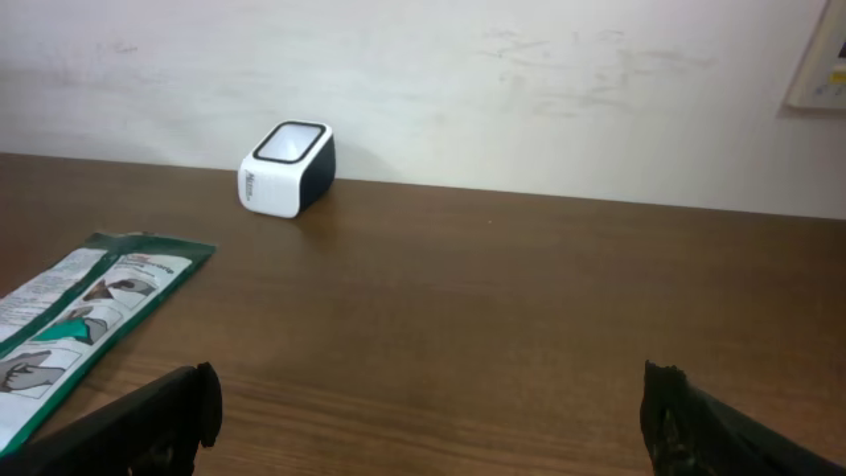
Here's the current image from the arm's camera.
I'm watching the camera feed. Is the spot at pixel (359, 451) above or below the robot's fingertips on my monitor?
The spot at pixel (359, 451) appears below the robot's fingertips in the photo.
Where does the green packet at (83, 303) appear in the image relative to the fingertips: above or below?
In the image, the green packet at (83, 303) is above the fingertips.
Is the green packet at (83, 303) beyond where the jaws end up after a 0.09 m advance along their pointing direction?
yes
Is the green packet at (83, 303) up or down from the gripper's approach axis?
Move down.
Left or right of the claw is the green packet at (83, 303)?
Left, no doubt.
